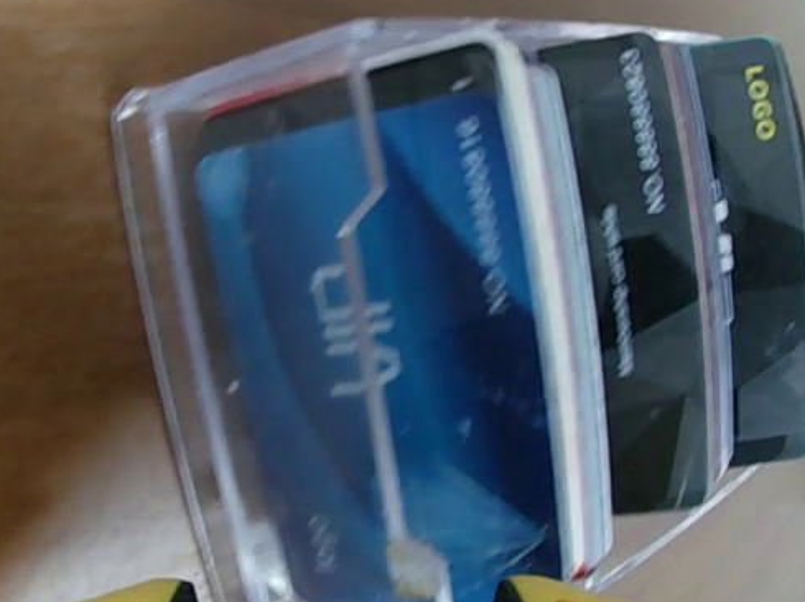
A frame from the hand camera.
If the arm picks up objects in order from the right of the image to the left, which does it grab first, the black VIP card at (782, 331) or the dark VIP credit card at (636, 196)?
the black VIP card
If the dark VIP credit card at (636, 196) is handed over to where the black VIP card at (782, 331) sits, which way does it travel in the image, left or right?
right
